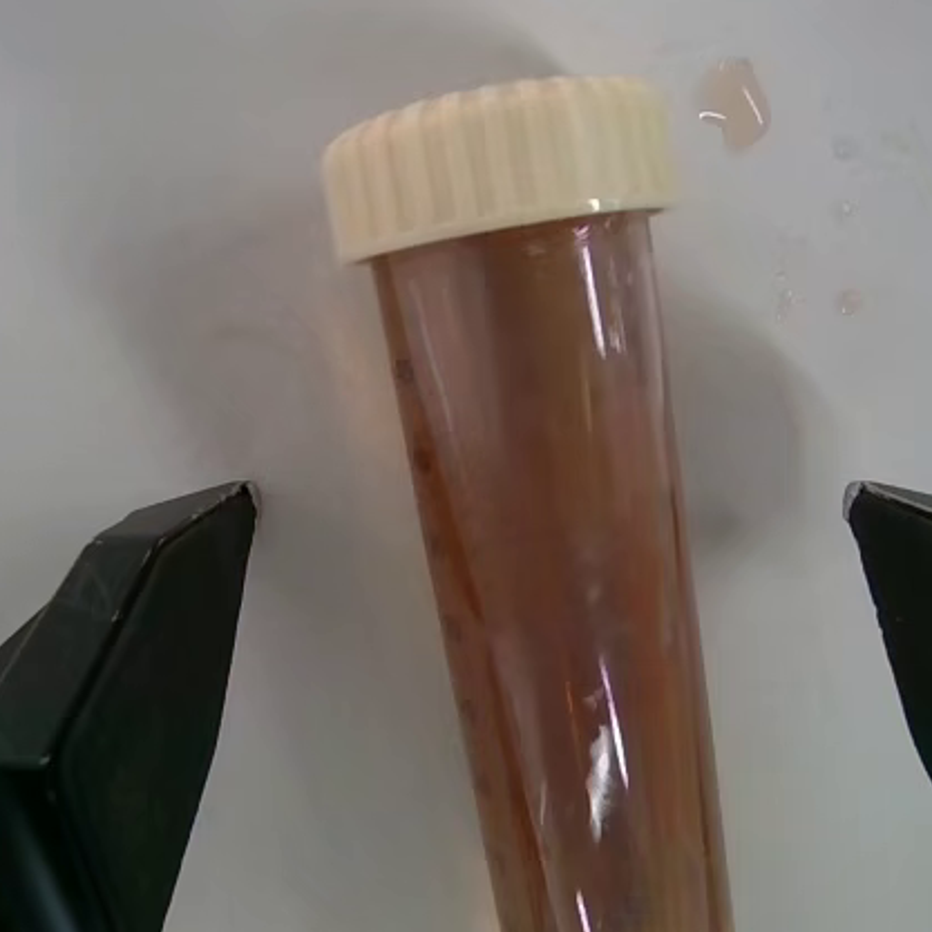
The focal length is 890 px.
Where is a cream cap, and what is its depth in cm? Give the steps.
Location: (526, 153)
Edge pixels: (327, 190), (666, 131)
Span in the image = √((666 − 327)² + (190 − 131)²) = 344 px
Actual span ≈ 3.2 cm
Distance from the camera = focal length × actual span / span in the image = 890 × 3.2 / 344 = 8.3 cm
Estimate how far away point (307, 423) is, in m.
0.10
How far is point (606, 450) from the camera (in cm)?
8.5
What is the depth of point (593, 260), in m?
0.08
